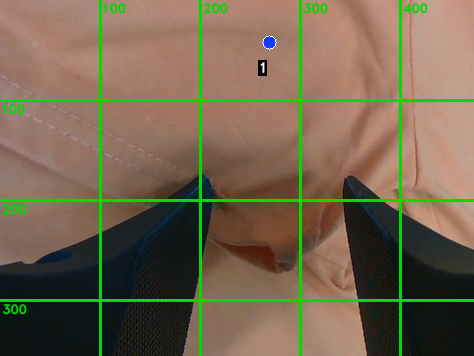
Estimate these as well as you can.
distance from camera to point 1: 0.145 m.
